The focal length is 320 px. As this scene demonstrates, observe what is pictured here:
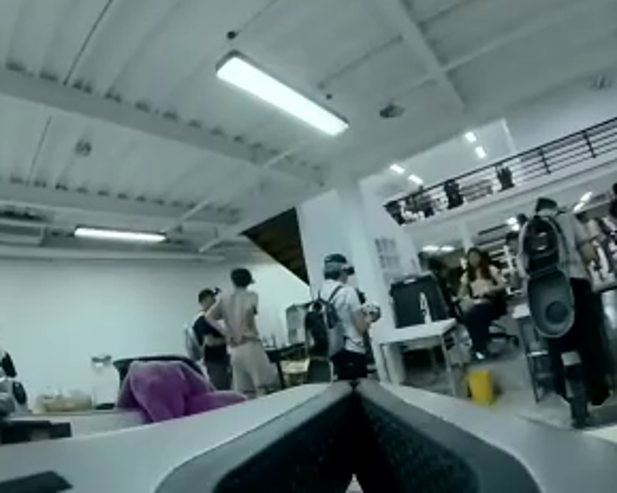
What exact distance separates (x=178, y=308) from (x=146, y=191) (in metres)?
1.923

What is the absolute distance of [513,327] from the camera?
3.051 metres

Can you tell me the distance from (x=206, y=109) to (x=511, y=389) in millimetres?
3632

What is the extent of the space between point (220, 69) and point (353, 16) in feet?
2.965

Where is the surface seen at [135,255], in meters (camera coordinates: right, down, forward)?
(-2.485, 0.141, 4.457)

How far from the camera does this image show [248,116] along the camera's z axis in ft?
8.792

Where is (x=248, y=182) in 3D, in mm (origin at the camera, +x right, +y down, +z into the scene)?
(-760, -796, 4012)

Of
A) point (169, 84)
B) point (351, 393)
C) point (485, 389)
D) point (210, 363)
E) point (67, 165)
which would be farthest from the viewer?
point (210, 363)

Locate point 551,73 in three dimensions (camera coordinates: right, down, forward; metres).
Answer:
(2.249, -1.625, 2.263)

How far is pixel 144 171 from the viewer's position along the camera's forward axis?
127.66 inches

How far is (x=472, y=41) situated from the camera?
2033 mm

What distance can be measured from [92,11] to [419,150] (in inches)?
119.20

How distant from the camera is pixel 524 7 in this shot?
166.1 centimetres

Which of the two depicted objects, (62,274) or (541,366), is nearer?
(541,366)

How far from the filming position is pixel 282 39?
1.887m

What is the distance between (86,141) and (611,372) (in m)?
4.607

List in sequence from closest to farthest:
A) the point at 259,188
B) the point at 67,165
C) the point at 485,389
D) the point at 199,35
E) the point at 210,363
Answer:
the point at 199,35
the point at 485,389
the point at 67,165
the point at 210,363
the point at 259,188

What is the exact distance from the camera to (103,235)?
3.655 meters

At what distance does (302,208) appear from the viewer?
436.2 centimetres

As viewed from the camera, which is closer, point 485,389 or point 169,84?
point 169,84

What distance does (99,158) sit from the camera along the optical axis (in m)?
2.810

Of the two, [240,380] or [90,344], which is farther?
[90,344]

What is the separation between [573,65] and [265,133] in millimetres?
3048
